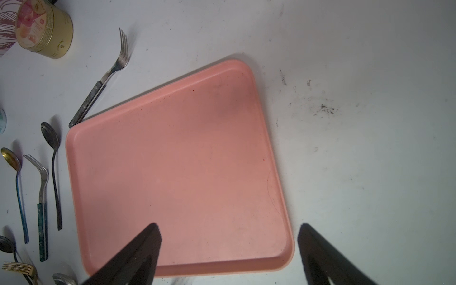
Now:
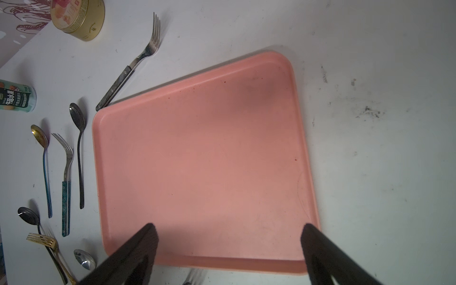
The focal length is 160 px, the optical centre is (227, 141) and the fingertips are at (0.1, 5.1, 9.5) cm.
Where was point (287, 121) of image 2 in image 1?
[253, 124]
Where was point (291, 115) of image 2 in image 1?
[256, 118]
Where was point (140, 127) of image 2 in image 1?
[115, 141]
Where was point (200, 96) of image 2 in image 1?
[171, 106]
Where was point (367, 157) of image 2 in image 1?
[326, 151]
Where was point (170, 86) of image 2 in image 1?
[141, 98]
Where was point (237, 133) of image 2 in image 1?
[209, 139]
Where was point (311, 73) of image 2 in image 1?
[271, 77]
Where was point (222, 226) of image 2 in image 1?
[201, 232]
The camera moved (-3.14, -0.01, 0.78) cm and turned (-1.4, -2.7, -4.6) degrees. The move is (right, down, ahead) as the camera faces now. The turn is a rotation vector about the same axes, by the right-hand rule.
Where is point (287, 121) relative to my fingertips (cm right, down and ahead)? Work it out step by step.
In image 1: (253, 124)
Lens distortion: small
Without the rotation = (253, 124) rotated by (1.4, 2.7, 4.6) degrees = (262, 122)
Shift in x = 262 - 287 = -25 px
Pixels from centre = 262 - 227 = 35 px
Depth = (focal length * move right - pixels from centre * move ahead) / shift = (160 * (-3.14) - 35 * 0.78) / (-25) = (-502.4 - 27.3) / (-25) = -529.7 / (-25) = 21.2 cm
Right of the camera: about 7.8 cm
Down from the camera: about -2.4 cm
From the fingertips = (right, down, depth) - fingertips = (7.8, -2.4, 21.2) - (0.1, 5.1, 9.5) = (7.7, -7.5, 11.7) cm
Would the fingertips close on that exact spot? no
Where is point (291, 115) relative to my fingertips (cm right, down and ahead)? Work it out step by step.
In image 1: (256, 118)
Lens distortion: small
Without the rotation = (256, 118) rotated by (1.4, 2.7, 4.6) degrees = (266, 116)
Shift in x = 266 - 291 = -25 px
Pixels from centre = 266 - 227 = 39 px
Depth = (focal length * move right - pixels from centre * move ahead) / shift = (160 * (-3.14) - 39 * 0.78) / (-25) = (-502.4 - 30.42) / (-25) = -532.82 / (-25) = 21.3 cm
Right of the camera: about 8.5 cm
Down from the camera: about -3.2 cm
From the fingertips = (right, down, depth) - fingertips = (8.5, -3.2, 21.3) - (0.1, 5.1, 9.5) = (8.4, -8.3, 11.8) cm
Would the fingertips close on that exact spot? no
